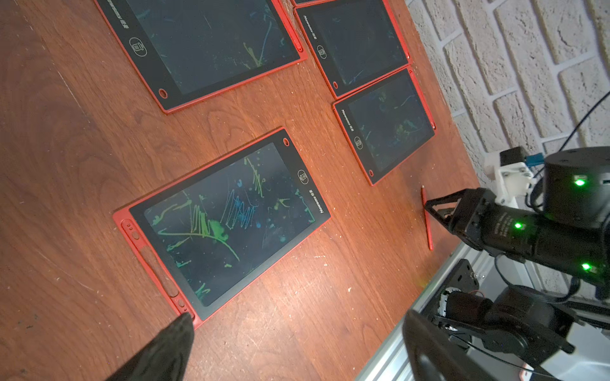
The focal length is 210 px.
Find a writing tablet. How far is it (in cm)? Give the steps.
Position in the image: (213, 229)
Edges: (197, 170), (258, 276)
Size in the image = √((258 - 197)² + (276 - 170)²) = 122 px
Physical size ≈ 14.3 cm
Depth = focal length · physical size / size in the image = 210 · 14.3 / 122 = 24.6 cm
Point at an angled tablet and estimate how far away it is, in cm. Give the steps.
Position in the image: (384, 116)
Edges: (370, 85), (406, 158)
Size in the image = √((406 - 370)² + (158 - 85)²) = 81 px
Physical size ≈ 13.9 cm
Depth = focal length · physical size / size in the image = 210 · 13.9 / 81 = 36.0 cm
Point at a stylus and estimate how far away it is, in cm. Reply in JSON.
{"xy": [429, 233], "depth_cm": 40.2}
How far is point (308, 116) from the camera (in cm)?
32.2
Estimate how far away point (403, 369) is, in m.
0.348
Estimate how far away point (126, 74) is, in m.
0.235
